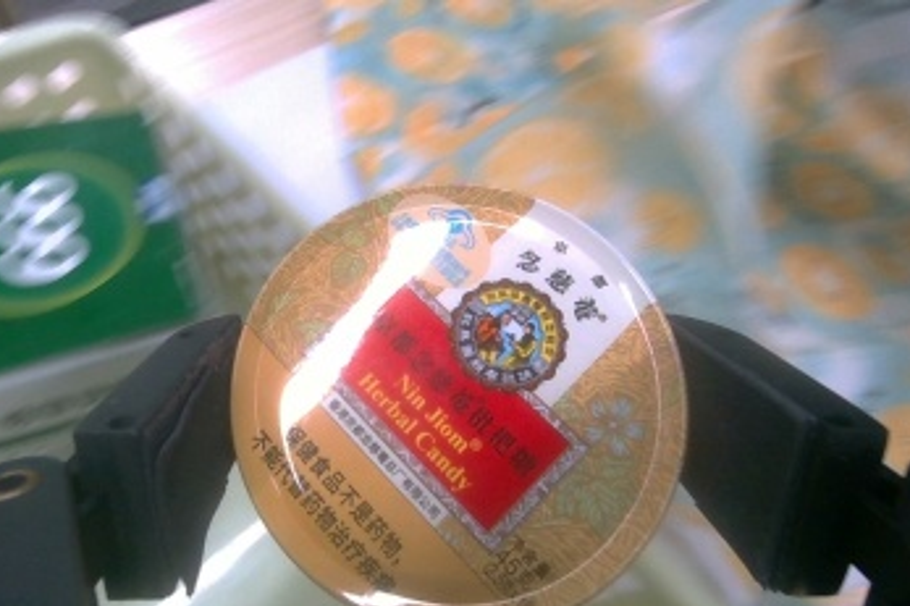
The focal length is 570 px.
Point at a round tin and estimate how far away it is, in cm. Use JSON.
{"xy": [460, 413], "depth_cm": 7.5}
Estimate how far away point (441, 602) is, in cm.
6.9
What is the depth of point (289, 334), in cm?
7.8
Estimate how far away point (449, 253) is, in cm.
8.0
